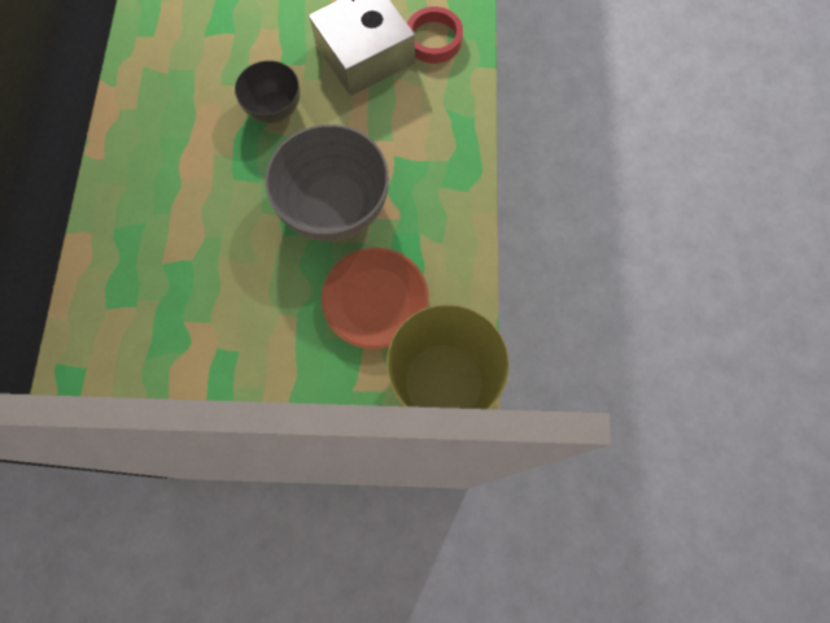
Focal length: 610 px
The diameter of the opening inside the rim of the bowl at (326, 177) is 17.2 centimeters.
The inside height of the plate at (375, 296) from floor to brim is 1.3 centimeters.
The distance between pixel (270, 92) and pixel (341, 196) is 23.0 centimeters.
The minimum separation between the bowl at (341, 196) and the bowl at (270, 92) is 6.5 centimeters.
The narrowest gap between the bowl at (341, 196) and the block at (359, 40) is 10.9 centimeters.
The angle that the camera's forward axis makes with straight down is 17°.
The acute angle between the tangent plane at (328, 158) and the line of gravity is 42°.
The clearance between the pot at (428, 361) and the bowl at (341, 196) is 17.0 centimeters.
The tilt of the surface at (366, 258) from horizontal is 28°.
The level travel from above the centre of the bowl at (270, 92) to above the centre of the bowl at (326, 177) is 20.5 centimeters.
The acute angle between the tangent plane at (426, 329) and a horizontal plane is 81°.
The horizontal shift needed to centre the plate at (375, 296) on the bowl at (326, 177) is 17.7 centimeters.
